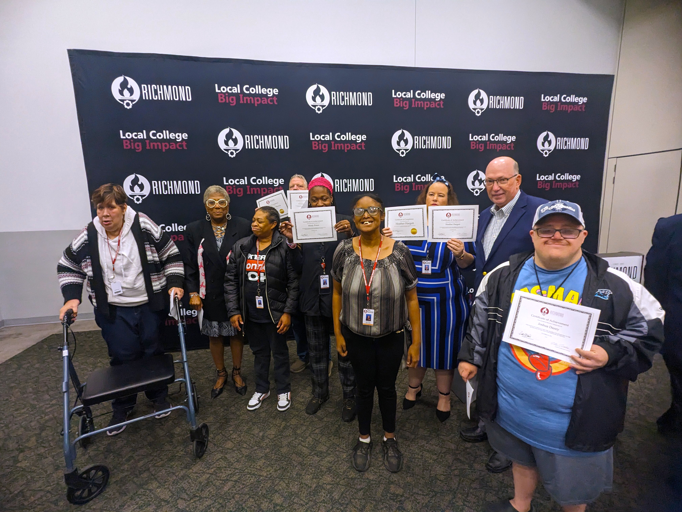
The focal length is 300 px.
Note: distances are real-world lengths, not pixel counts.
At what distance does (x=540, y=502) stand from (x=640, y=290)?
4.92 ft

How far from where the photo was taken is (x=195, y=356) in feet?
12.8

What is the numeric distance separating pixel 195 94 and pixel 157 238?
223 cm

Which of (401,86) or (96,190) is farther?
(401,86)

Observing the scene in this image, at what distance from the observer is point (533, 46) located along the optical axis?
468 centimetres

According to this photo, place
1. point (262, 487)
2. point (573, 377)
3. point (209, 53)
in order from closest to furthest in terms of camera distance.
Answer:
point (573, 377)
point (262, 487)
point (209, 53)

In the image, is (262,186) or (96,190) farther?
(262,186)

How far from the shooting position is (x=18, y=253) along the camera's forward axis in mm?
4531

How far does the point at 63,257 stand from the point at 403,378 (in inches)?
128

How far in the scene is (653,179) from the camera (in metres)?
4.52

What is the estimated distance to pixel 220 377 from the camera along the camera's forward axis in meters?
3.09

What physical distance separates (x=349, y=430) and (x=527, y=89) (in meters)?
5.05

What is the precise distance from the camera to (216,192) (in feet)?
9.05

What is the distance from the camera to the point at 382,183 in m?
4.23

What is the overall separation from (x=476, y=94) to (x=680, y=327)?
3.59 meters

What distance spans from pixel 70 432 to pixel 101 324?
0.75 m

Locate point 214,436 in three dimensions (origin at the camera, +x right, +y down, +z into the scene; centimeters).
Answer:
(-103, 147, 246)

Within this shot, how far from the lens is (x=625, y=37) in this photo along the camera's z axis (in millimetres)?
4746

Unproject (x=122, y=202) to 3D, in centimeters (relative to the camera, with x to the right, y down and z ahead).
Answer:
(-167, -41, 231)

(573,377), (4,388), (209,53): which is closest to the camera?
(573,377)

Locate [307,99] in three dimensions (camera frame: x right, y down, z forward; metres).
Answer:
(-0.44, -2.04, 3.94)

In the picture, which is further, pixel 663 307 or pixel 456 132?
pixel 456 132

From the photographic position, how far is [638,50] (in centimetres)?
462
